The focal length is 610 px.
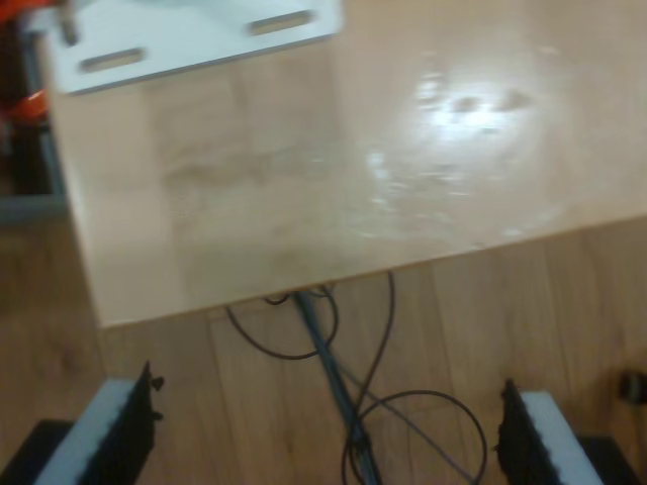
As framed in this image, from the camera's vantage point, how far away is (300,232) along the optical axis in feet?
0.97

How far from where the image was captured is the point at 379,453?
1.07 meters

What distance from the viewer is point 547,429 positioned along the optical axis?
0.11 meters

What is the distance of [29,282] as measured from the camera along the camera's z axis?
1.05 meters

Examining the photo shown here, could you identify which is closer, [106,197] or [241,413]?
[106,197]

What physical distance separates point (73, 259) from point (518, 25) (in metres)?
0.93

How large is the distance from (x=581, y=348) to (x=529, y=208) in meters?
0.84

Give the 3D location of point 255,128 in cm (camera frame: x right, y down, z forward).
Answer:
(-3.5, -5.2, 28.8)

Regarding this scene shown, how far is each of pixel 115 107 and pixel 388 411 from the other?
875 mm

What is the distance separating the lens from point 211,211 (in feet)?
0.96

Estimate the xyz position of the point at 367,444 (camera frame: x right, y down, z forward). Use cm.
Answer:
(6.3, 35.3, 106.9)

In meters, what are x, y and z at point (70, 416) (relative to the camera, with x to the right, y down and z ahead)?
(-0.450, 0.305, 1.071)

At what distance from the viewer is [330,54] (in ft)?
0.93

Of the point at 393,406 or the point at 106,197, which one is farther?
the point at 393,406

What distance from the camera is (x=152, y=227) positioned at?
11.54 inches

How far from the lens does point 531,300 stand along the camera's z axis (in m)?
1.03

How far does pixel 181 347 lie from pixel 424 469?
0.47 meters

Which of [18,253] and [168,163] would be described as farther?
[18,253]

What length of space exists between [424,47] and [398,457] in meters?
0.92

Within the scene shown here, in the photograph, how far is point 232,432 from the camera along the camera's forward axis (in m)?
1.07

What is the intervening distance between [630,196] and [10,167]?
2.823 ft
